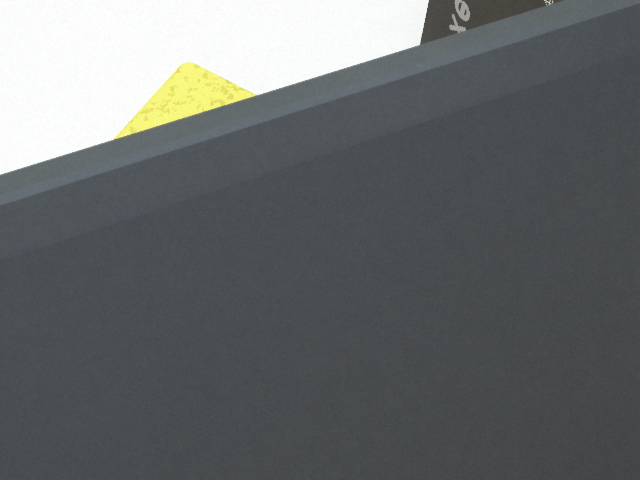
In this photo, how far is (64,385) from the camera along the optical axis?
7.77 inches

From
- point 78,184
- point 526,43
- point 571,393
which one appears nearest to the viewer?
point 78,184

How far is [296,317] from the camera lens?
21.0 cm

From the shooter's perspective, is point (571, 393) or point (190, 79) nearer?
point (571, 393)

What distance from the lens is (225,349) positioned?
0.207 m

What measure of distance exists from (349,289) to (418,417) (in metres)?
0.030

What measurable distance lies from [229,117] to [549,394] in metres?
0.083

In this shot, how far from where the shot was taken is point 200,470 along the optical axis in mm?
214

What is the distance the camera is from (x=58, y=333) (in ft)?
0.634

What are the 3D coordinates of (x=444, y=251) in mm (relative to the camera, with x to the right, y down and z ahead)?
(20, 2, 217)

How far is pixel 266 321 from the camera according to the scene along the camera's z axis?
208 millimetres

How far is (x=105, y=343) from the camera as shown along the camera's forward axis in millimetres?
197

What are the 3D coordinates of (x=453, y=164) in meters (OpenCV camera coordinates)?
(0.020, -0.012, 0.210)

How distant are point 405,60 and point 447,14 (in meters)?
0.237

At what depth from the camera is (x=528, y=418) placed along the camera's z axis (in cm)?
24.0

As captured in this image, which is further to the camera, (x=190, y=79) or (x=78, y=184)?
(x=190, y=79)

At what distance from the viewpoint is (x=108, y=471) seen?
20.7cm

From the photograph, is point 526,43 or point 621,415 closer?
point 526,43

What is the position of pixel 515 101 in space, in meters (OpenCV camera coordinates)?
(0.030, -0.021, 0.210)

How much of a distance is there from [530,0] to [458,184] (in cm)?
19.2

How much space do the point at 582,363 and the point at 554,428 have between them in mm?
13

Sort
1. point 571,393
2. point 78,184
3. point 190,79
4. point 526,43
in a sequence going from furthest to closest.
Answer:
point 190,79, point 571,393, point 526,43, point 78,184
